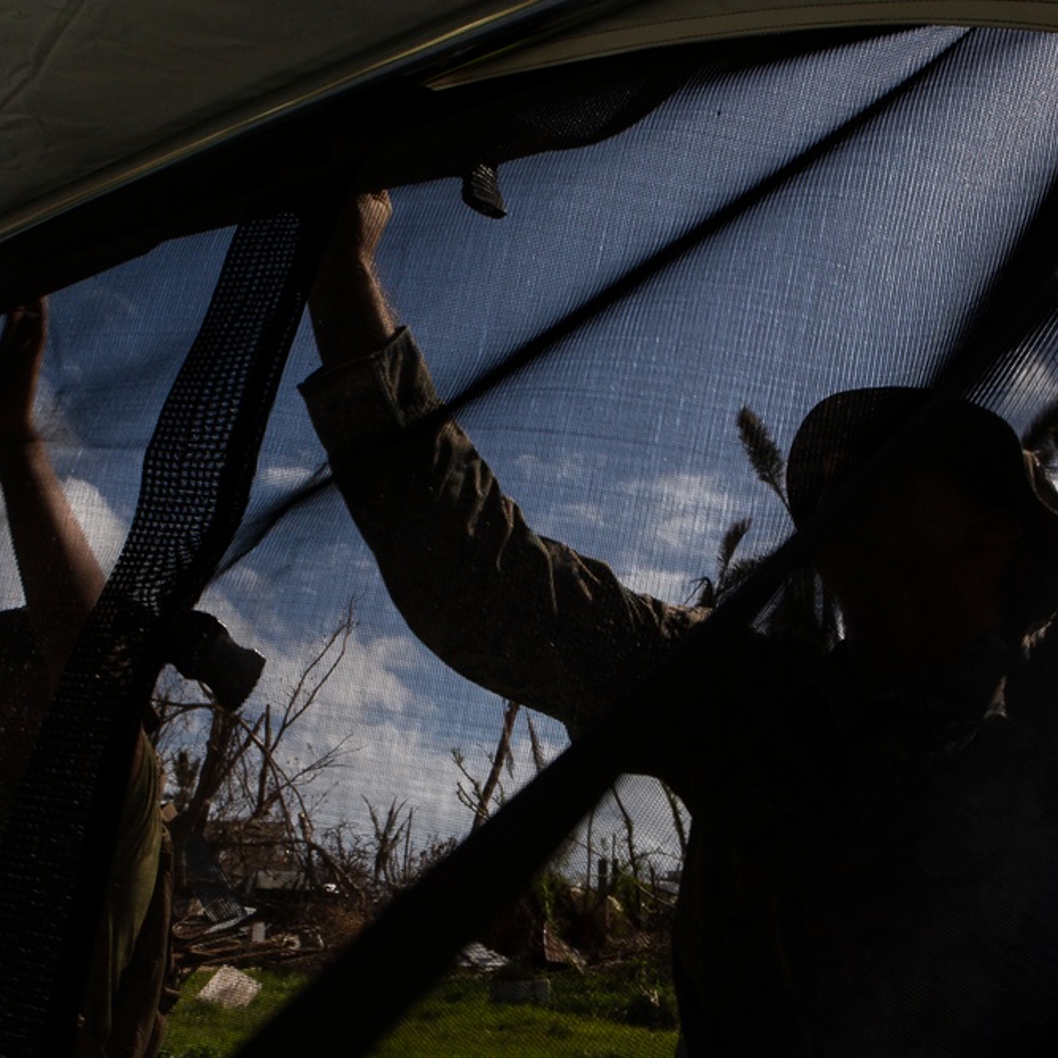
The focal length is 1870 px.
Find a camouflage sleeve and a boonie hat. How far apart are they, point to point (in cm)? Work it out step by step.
Camouflage sleeve: pixel (476, 549), depth ≈ 207.7 cm
Boonie hat: pixel (955, 456), depth ≈ 185.8 cm
Offset across the image ≈ 48.3 cm
Depth offset = 207.7 - 185.8 = 21.9 cm
Distance = sqrt(offset across the image^2 + depth offset^2) = sqrt(48.3^2 + 21.9^2) = 53.0 cm
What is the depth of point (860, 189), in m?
2.10
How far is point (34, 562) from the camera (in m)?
2.33
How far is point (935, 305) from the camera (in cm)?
200.0
